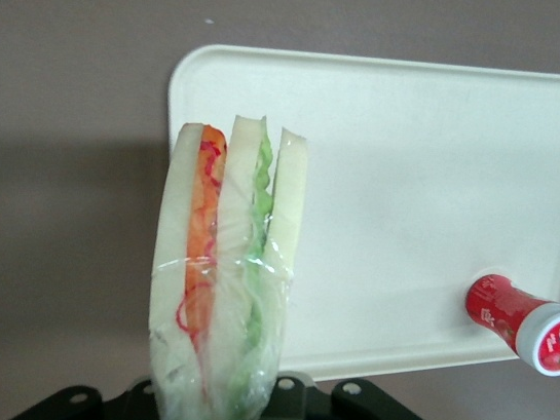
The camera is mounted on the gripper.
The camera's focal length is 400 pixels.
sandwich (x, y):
(222,295)
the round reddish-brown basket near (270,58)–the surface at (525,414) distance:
not in this picture
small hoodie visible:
no
